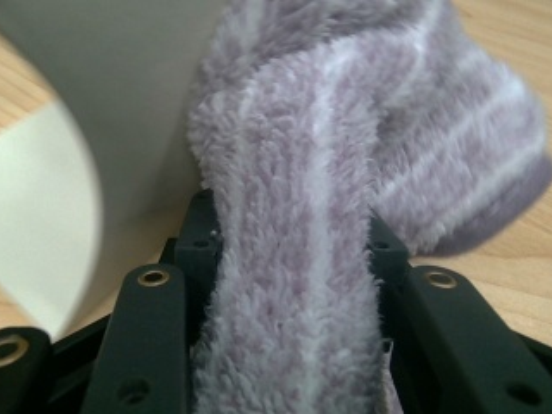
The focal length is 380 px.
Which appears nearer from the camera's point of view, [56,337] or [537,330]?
[56,337]

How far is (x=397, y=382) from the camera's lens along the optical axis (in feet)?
0.237

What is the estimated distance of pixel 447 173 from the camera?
109 millimetres

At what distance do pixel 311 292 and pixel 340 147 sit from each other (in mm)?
32

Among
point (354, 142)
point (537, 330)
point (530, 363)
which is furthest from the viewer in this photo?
point (537, 330)

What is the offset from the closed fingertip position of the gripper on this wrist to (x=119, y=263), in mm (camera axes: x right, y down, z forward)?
(-49, 11, 3)

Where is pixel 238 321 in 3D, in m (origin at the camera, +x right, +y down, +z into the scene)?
(-0.007, 0.021, 0.068)

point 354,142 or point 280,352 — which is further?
point 354,142

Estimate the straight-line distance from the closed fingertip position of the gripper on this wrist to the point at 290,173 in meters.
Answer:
0.038

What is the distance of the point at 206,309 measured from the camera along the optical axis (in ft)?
0.246

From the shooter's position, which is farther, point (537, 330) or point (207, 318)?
point (537, 330)

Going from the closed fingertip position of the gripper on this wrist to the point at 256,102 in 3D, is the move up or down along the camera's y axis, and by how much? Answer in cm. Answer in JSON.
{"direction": "up", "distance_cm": 3.0}

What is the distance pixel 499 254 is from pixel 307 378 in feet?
0.379

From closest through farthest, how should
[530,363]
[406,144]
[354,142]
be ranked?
[530,363] < [354,142] < [406,144]

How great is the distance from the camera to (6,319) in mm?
105

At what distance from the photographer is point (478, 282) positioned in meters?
0.138

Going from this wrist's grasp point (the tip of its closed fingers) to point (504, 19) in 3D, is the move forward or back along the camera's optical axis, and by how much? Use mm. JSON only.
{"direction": "forward", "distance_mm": 143}

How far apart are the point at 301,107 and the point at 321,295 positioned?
1.59 inches

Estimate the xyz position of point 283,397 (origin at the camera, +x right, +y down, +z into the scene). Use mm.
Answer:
(1, 31, 61)

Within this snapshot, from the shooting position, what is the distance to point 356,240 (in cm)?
7.8

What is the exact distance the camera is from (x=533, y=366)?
54 millimetres

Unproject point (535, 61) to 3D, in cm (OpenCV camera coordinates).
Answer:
(15.1, -8.5, 23.1)

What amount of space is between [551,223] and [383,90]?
112 millimetres

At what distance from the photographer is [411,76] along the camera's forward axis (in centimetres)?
9.9

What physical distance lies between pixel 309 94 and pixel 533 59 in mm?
215

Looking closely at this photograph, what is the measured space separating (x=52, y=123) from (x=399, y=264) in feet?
0.479

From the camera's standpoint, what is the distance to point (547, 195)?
6.67 inches
